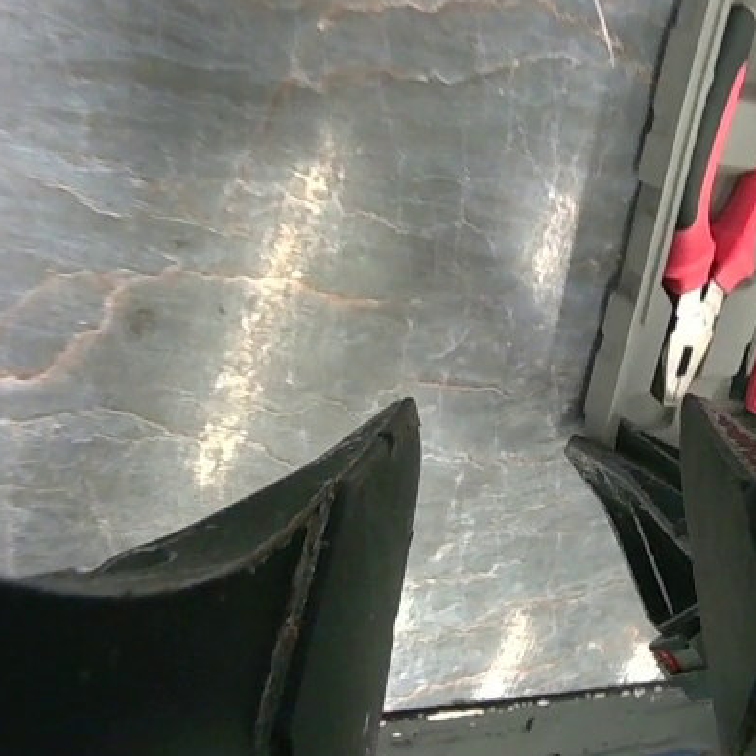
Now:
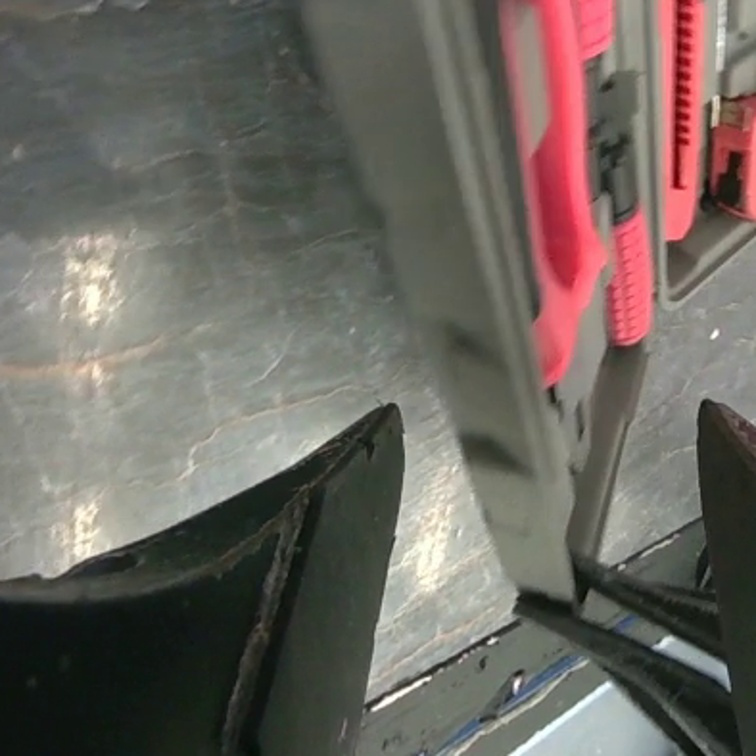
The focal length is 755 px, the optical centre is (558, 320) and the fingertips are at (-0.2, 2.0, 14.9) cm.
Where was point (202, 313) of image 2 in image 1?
[419, 290]
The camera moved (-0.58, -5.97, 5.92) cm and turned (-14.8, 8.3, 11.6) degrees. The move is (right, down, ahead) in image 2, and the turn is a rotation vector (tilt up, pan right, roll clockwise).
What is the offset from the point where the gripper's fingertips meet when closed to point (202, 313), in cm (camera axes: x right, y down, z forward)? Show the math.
Match in image 1: (419, 290)
Lens distortion: small
Without the rotation = (419, 290) rotated by (14.8, -8.3, -11.6) degrees = (270, 127)
Parallax in y = 127 - 313 = -186 px
Pixels from centre = 127 - 320 = -193 px
Depth = (focal length * move down - pixels from centre * move ahead) / parallax = (755 * (-5.97) - (-193) * 5.92) / (-186) = (-4507.35 - (-1142.56)) / (-186) = -3364.79 / (-186) = 18.1 cm
Right of the camera = (x - centre x) * depth / focal length = (202 - 558) * 18.1 / 755 = -8.5 cm
Down from the camera = (y - centre y) * depth / focal length = (313 - 320) * 18.1 / 755 = -0.2 cm
From the fingertips = (right, down, depth) - fingertips = (-8.5, -0.2, 18.1) - (-0.2, 2.0, 14.9) = (-8.3, -2.2, 3.2) cm
Between the fingers? no
